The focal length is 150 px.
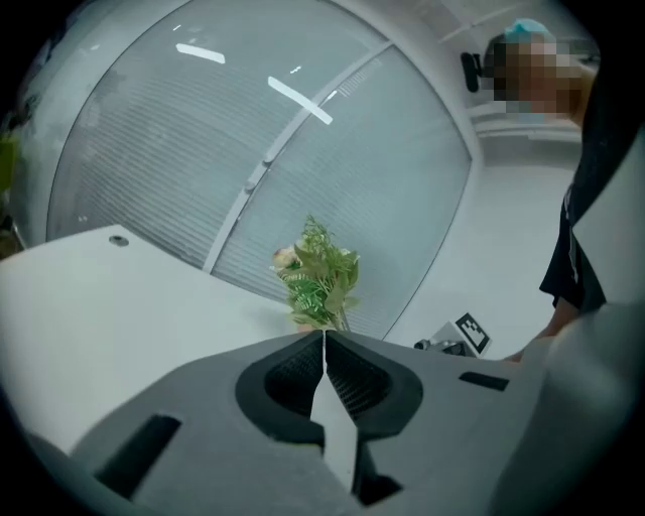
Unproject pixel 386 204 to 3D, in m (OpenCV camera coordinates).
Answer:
(0.294, -0.248, 0.663)

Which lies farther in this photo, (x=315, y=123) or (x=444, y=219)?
(x=444, y=219)

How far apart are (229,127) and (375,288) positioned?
0.942 m

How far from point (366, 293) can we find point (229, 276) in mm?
639

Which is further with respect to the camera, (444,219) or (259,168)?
(444,219)

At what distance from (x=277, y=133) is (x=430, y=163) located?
83.4 centimetres

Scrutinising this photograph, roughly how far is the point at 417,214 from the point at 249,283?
0.901m

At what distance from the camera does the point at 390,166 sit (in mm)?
616

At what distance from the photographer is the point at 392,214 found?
68.8 centimetres

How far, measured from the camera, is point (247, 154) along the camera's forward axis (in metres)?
0.421

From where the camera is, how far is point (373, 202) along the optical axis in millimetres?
636

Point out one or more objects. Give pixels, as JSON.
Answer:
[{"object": "flowers", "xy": [319, 276]}]

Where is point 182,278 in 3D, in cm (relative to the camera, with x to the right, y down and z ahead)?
(-42.1, 6.5, 35.7)

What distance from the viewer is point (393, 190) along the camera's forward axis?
657 mm

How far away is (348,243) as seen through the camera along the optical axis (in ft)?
2.133

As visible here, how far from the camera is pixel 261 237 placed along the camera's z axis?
1.716 feet

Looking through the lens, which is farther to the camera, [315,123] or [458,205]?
[458,205]

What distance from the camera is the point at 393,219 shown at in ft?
2.293
